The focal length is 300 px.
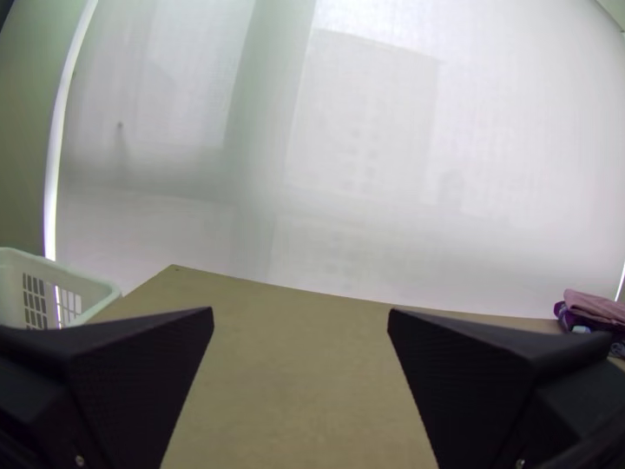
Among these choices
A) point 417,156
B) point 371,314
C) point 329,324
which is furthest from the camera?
point 417,156

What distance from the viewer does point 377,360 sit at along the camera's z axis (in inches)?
14.24

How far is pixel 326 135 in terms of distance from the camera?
56.1 cm

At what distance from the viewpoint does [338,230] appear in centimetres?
59.3

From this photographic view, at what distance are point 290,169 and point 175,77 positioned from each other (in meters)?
0.324

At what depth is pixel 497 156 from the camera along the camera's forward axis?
57.5 centimetres

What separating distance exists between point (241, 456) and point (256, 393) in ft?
0.271

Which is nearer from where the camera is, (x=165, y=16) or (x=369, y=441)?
(x=369, y=441)

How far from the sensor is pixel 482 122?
0.561 m

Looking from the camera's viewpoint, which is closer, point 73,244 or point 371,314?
point 371,314

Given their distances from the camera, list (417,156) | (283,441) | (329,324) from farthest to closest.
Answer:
1. (417,156)
2. (329,324)
3. (283,441)

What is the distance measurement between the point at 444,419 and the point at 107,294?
52.0 centimetres

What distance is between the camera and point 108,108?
527 millimetres

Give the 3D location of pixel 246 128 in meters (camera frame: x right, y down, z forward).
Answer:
(-0.129, -0.208, 0.553)

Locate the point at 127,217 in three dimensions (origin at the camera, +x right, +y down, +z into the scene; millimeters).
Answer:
(-410, -40, 574)

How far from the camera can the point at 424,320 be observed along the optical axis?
8.5 cm

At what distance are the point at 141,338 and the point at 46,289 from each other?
60.1 cm

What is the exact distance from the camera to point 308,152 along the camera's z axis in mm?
566

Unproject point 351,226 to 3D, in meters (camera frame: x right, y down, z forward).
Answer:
(0.079, -0.016, 0.592)

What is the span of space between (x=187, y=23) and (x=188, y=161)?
327 mm

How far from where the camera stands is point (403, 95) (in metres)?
0.549

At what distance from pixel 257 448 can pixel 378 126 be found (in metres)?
0.561

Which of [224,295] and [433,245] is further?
[433,245]
